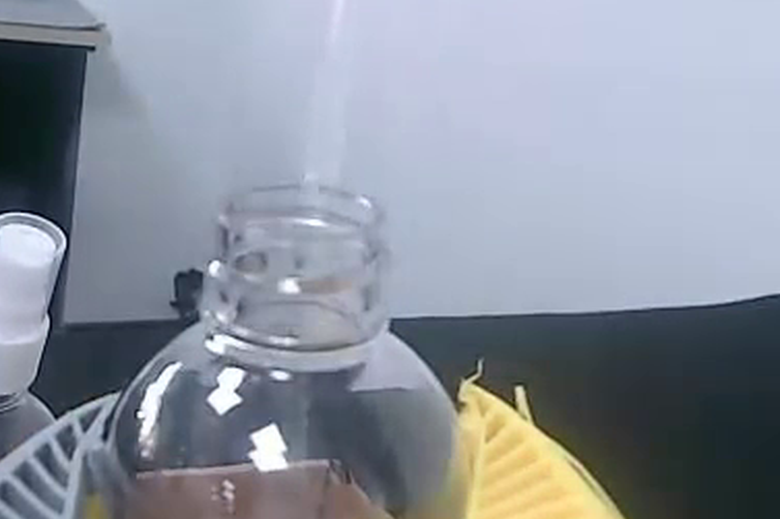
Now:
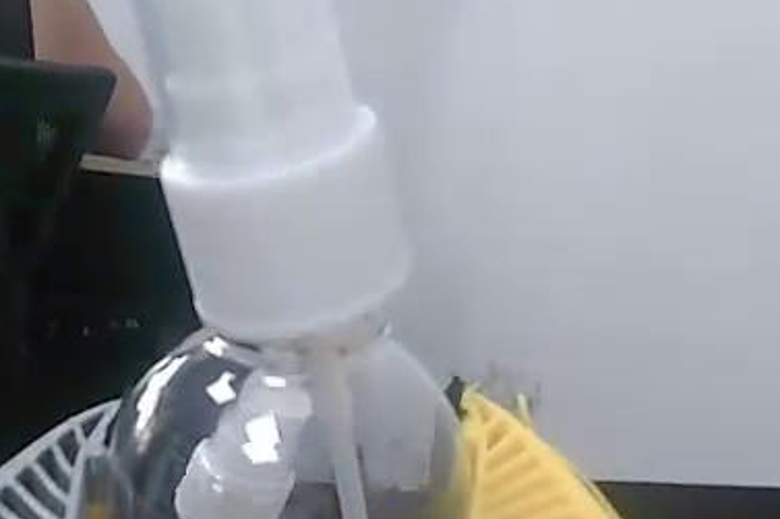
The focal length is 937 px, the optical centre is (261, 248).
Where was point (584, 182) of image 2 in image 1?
[406, 27]
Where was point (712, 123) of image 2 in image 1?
out of view
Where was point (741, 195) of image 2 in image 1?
[542, 37]
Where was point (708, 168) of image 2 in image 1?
[514, 11]
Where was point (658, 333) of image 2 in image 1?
[470, 170]
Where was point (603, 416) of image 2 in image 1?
[423, 249]
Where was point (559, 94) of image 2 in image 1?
out of view
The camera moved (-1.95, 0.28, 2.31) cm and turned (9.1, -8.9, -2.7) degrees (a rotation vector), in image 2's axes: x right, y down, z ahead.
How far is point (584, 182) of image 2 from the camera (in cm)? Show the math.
Match in image 1: (406, 27)
Lens distortion: small
With the camera's turn undone = (406, 27) rotated by (-9.1, 8.9, 2.7) degrees = (562, 185)
Shift in x = 562 − 584 = -22 px
Pixels from centre = 562 − 261 = 301 px
Depth = (focal length × move right − pixels from centre × move ahead) / shift = (937 × (-1.95) − 301 × 2.31) / (-22) = (-1827.15 − 695.31) / (-22) = -2522.46 / (-22) = 114.7 cm
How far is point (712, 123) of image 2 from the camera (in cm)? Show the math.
Match in image 1: out of view, so can't triangulate
Depth by eye ≈ 95.9 cm
